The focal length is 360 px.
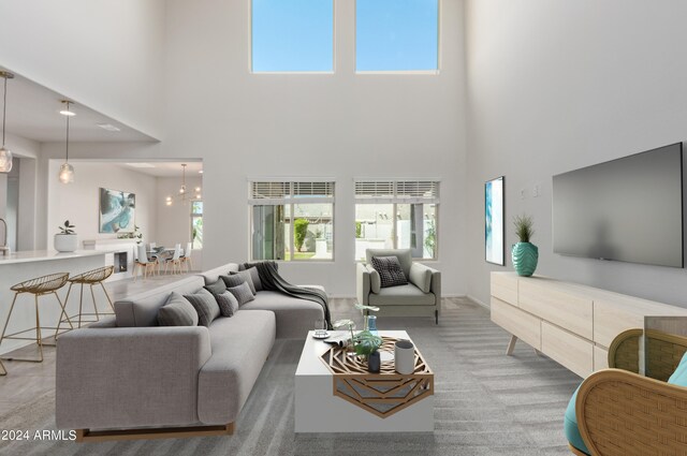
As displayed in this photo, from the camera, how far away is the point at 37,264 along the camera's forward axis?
13.9ft

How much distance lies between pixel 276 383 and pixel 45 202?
21.3 feet

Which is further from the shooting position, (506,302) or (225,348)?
(506,302)

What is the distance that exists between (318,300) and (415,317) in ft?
5.74

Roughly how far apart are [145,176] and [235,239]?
20.2 feet

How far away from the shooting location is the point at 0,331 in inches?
150

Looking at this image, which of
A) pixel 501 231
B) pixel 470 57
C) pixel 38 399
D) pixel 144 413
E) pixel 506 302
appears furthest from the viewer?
pixel 470 57

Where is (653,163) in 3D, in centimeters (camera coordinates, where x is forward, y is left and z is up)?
(261, -224, 47)

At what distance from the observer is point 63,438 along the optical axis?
7.40 ft

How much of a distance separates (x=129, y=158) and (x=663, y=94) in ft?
24.7

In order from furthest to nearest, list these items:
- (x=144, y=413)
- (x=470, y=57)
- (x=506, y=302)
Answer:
(x=470, y=57)
(x=506, y=302)
(x=144, y=413)

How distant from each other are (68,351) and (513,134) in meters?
5.29

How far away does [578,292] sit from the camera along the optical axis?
2.87 metres

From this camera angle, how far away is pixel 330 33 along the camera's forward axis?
6.96 meters

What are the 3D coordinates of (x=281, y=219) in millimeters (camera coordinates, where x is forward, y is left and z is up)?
(7023, 1204, 168)

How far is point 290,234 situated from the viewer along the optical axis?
23.0ft

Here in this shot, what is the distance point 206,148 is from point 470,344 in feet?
18.3

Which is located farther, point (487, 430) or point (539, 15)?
point (539, 15)

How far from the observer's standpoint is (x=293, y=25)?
7.09 metres

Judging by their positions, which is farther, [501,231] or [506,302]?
[501,231]

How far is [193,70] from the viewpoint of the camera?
6.73m

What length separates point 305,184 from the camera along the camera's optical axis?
6859mm

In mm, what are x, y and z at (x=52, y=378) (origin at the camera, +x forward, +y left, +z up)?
(3160, 2559, -1319)
